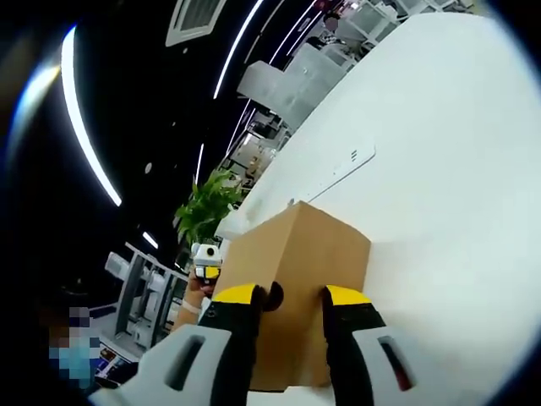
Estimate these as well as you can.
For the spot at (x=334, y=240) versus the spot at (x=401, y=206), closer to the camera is the spot at (x=334, y=240).
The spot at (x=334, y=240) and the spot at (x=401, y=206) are 8.6 cm apart.
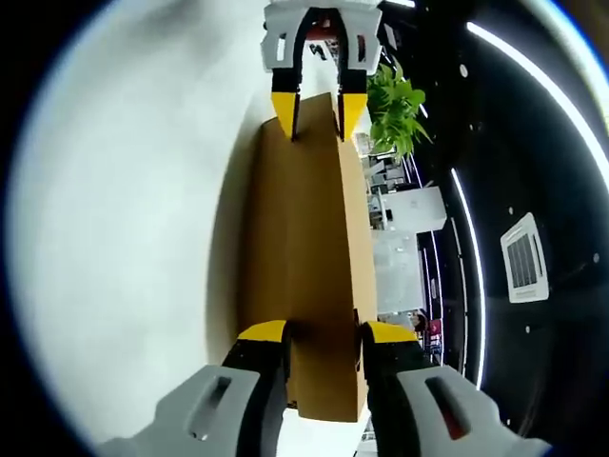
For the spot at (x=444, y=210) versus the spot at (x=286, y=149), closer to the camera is the spot at (x=286, y=149).
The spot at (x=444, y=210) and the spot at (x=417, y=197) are 88.5 cm apart.
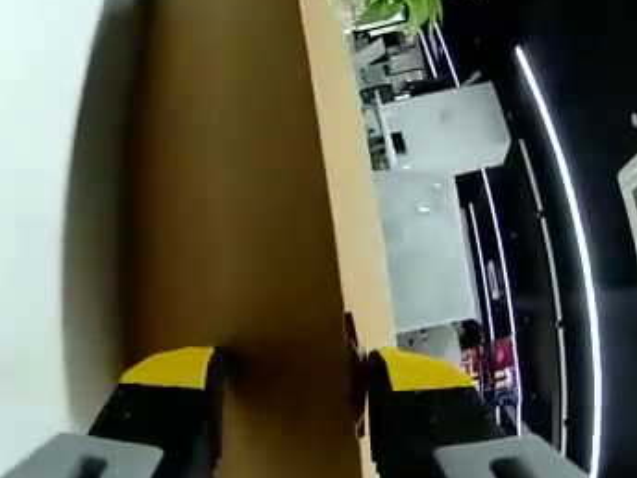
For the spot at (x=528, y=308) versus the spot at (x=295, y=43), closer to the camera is the spot at (x=295, y=43).
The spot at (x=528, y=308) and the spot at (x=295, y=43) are 609.7 cm apart.
